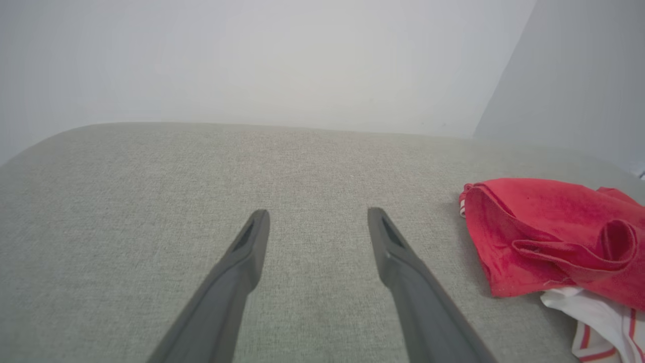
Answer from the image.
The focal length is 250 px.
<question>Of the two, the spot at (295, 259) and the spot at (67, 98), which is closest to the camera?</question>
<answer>The spot at (295, 259)</answer>
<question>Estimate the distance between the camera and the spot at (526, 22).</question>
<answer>55.1 centimetres</answer>
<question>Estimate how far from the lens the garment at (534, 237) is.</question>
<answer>18.7 centimetres</answer>
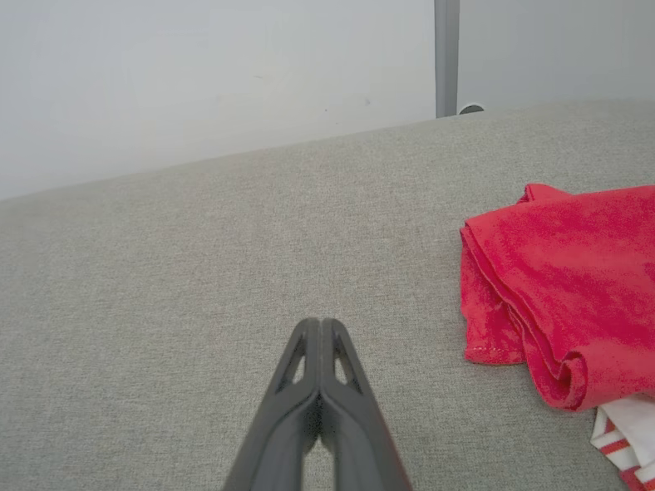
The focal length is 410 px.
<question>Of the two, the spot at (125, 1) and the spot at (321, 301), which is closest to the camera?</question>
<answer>The spot at (321, 301)</answer>
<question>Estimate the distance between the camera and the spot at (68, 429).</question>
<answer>23.3 centimetres</answer>
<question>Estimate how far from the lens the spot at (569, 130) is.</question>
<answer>38.6 centimetres</answer>
